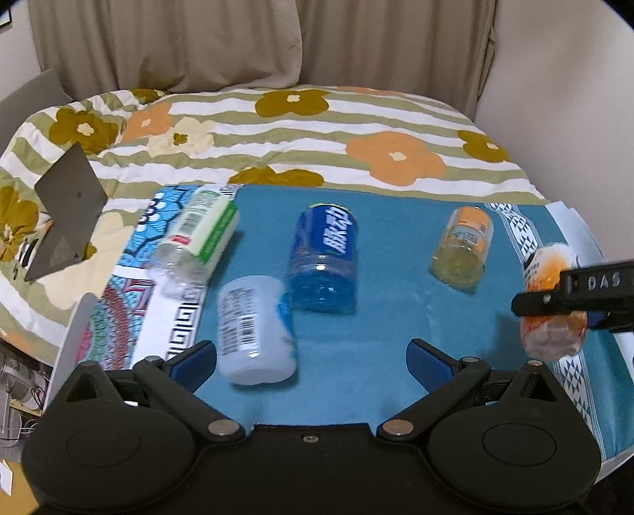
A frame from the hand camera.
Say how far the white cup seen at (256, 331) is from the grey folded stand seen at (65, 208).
597 millimeters
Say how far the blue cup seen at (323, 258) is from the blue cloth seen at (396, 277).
102 millimeters
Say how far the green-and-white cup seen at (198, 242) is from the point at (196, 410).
214 millimeters
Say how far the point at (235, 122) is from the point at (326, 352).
872 millimeters
